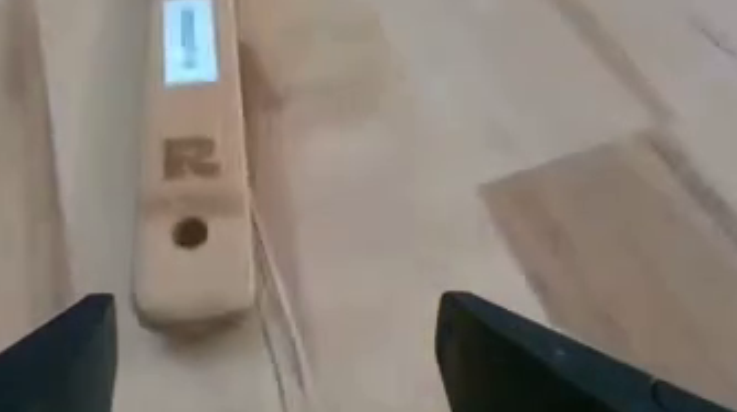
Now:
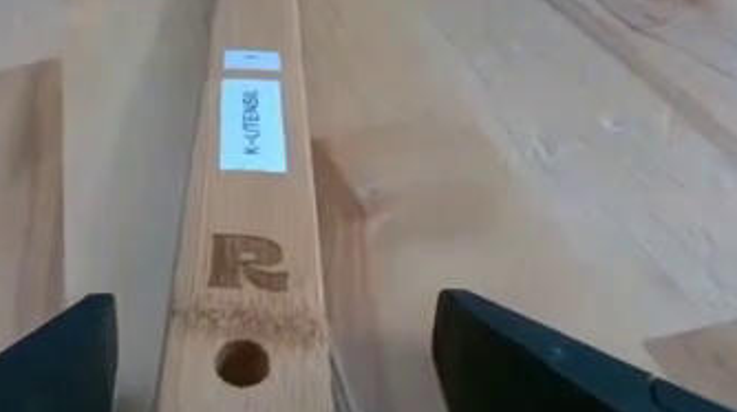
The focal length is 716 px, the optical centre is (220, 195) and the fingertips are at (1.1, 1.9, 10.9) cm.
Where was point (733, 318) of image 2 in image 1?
[544, 162]
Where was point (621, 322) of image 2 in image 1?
[464, 174]
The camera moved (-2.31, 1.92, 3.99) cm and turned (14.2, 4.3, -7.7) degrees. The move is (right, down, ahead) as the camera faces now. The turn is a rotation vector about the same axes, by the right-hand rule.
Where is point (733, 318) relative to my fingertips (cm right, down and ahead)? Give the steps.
Same point in image 1: (544, 162)
Lens distortion: small
With the camera's turn undone = (544, 162) rotated by (-14.2, -4.3, 7.7) degrees = (478, 380)
Shift in x = 478 - 733 = -255 px
Pixels from centre = 478 - 220 = 258 px
Depth = (focal length * move right - pixels from centre * move ahead) / shift = (716 * (-2.31) - 258 * 3.99) / (-255) = (-1653.96 - 1029.42) / (-255) = -2683.38 / (-255) = 10.5 cm
Right of the camera = (x - centre x) * depth / focal length = (733 - 220) * 10.5 / 716 = 7.5 cm
Down from the camera = (y - centre y) * depth / focal length = (318 - 195) * 10.5 / 716 = 1.8 cm
Offset = (right, down, depth) - fingertips = (7.5, 1.8, 10.5) - (1.1, 1.9, 10.9) = (6.4, -0.1, -0.4) cm
Would the fingertips close on that exact spot? no
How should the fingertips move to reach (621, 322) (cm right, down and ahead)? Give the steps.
Same point in image 1: (464, 174)
Lens distortion: small
With the camera's turn undone = (464, 174) rotated by (-14.2, -4.3, 7.7) degrees = (400, 382)
Shift in x = 400 - 621 = -221 px
Pixels from centre = 400 - 220 = 180 px
Depth = (focal length * move right - pixels from centre * move ahead) / shift = (716 * (-2.31) - 180 * 3.99) / (-221) = (-1653.96 - 718.2) / (-221) = -2372.16 / (-221) = 10.7 cm
Right of the camera = (x - centre x) * depth / focal length = (621 - 220) * 10.7 / 716 = 6.0 cm
Down from the camera = (y - centre y) * depth / focal length = (322 - 195) * 10.7 / 716 = 1.9 cm
Offset = (right, down, depth) - fingertips = (6.0, 1.9, 10.7) - (1.1, 1.9, 10.9) = (4.9, 0.0, -0.2) cm
Would the fingertips close on that exact spot? maybe
